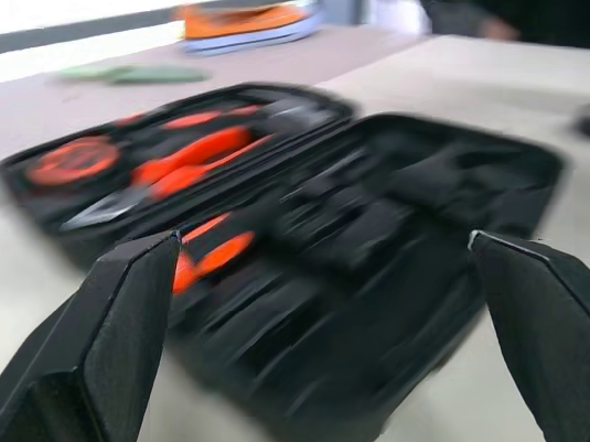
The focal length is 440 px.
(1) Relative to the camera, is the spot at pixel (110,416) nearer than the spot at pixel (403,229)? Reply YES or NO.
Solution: YES
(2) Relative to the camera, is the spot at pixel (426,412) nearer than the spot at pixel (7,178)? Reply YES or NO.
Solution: YES
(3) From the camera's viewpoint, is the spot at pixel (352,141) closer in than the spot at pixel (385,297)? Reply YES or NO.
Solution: NO
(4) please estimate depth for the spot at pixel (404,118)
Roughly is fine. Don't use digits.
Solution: Twelve inches
